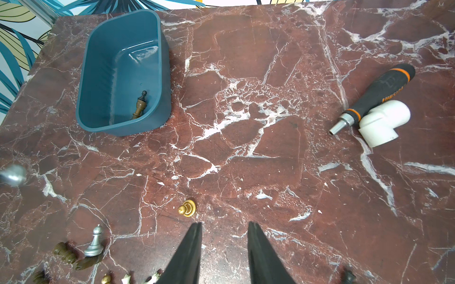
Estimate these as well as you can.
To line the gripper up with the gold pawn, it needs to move 6 centimetres to the left.
